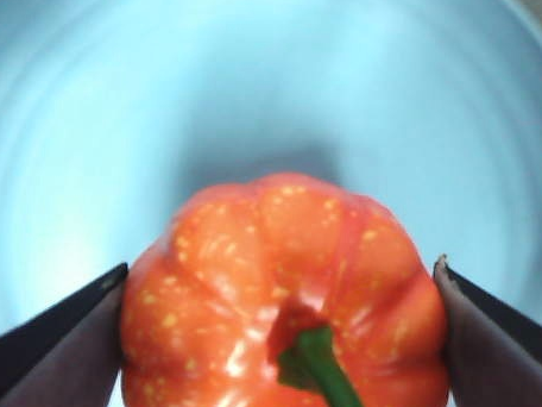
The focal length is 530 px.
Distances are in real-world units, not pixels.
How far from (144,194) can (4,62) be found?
54 mm

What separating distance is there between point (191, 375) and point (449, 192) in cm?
10.8

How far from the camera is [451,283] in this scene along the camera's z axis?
0.119 metres

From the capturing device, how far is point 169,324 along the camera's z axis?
10.1cm

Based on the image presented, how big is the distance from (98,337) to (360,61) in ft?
0.370

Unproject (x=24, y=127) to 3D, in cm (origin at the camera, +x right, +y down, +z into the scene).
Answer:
(-7.3, -2.2, 16.0)

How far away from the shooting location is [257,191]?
0.115 meters

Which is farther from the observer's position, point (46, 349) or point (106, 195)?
point (106, 195)

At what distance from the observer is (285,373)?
99 millimetres

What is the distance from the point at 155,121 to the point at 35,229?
4.8cm

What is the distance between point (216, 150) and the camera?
170mm

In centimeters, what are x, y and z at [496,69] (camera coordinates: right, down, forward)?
(6.9, -4.1, 16.1)

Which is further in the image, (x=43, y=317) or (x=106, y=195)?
(x=106, y=195)

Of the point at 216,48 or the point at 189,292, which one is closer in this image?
the point at 189,292

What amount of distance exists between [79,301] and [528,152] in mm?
136

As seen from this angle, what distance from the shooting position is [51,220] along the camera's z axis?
16.6 cm

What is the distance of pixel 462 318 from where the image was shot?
0.111 meters

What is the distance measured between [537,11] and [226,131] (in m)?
0.112

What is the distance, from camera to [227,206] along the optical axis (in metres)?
0.110

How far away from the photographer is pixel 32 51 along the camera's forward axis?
15.3cm

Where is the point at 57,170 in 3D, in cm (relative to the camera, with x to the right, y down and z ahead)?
(-6.5, -1.0, 16.5)
